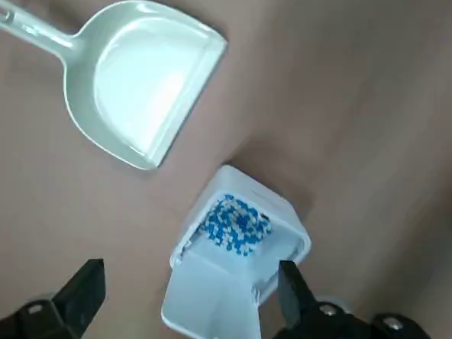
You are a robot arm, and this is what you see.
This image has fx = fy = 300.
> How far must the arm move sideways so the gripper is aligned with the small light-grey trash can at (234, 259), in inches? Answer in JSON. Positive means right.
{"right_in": 1.8}
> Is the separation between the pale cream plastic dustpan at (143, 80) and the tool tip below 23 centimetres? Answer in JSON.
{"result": false}
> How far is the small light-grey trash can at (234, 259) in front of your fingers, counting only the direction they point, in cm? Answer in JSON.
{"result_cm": 33.5}
